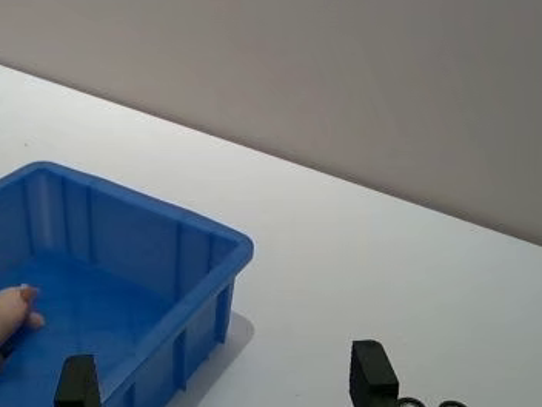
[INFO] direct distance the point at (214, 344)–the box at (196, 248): 2.4 inches
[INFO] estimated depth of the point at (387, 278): 18.7 inches
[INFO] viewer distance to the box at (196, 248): 15.2 inches
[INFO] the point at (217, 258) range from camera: 15.0 inches
